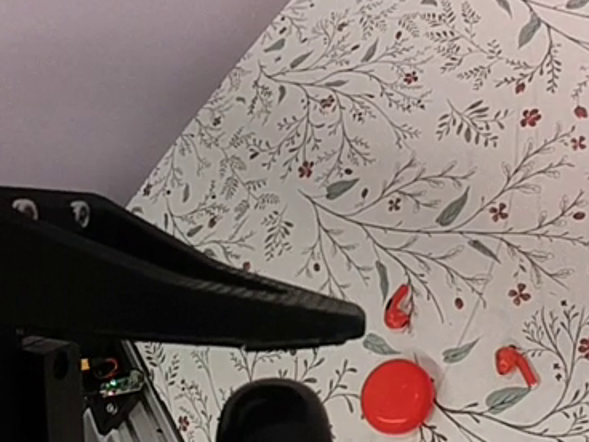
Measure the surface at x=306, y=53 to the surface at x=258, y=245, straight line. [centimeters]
23.1cm
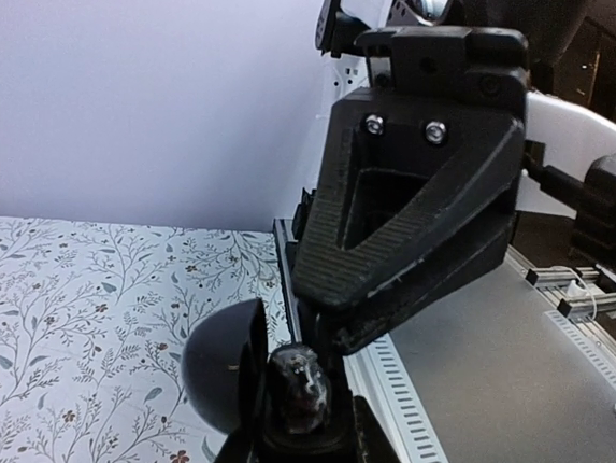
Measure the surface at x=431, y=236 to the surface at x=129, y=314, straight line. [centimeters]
45.0cm
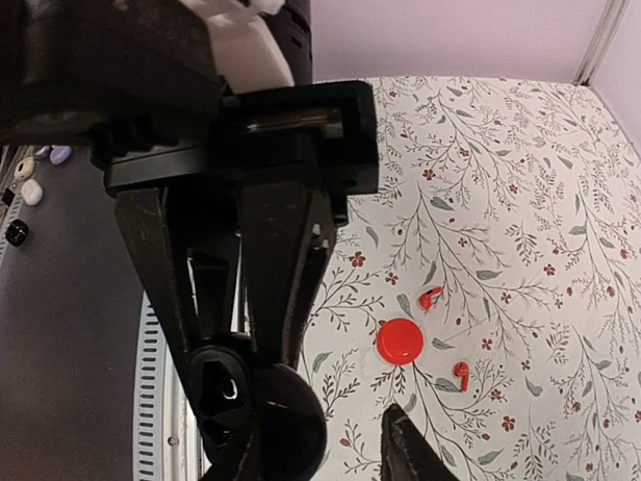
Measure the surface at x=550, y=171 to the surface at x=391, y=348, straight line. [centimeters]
37.5cm
